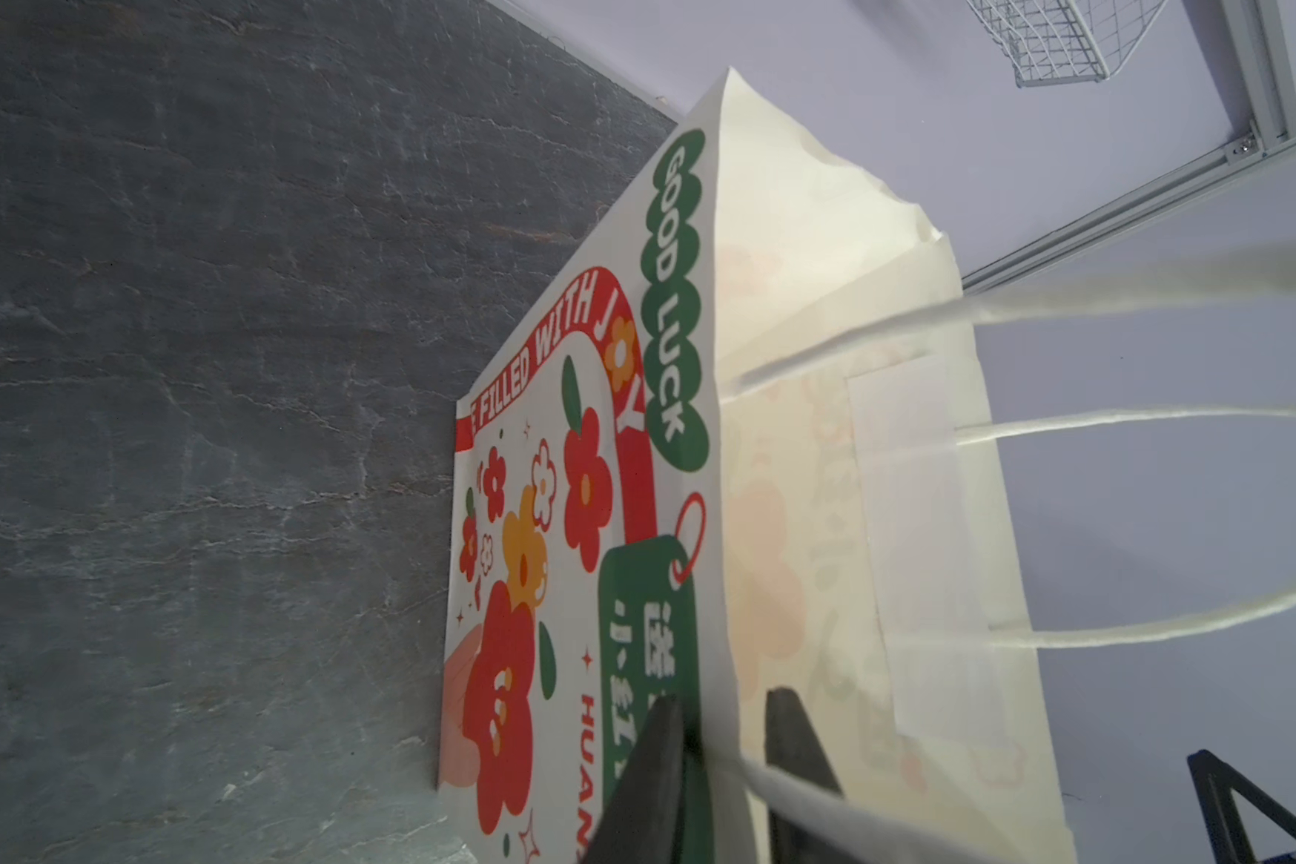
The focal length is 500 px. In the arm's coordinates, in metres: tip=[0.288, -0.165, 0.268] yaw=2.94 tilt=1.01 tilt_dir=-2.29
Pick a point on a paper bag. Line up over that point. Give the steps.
Paper bag: pixel (689, 548)
Going straight down, the gripper lands at: (711, 727)
Error right in the picture ≈ -0.006 m
Error up in the picture ≈ 0.031 m
Picture right, in the arm's axes = (cos(yaw), sin(yaw)) = (cos(2.94), sin(2.94)) = (-0.980, 0.200)
Picture up, in the arm's axes = (-sin(yaw), cos(yaw)) = (-0.200, -0.980)
Move = error right × picture right + error up × picture up = -0.006 × (-0.980, 0.200) + 0.031 × (-0.200, -0.980) = (0.000, -0.032) m
Goal = tip + move = (0.288, -0.165) + (0.000, -0.032) = (0.288, -0.197) m
Distance to move = √(0.000² + (-0.032)²) = 0.032 m
Lined up already (within 0.02 m)? 0.032 ≥ 0.02, so no
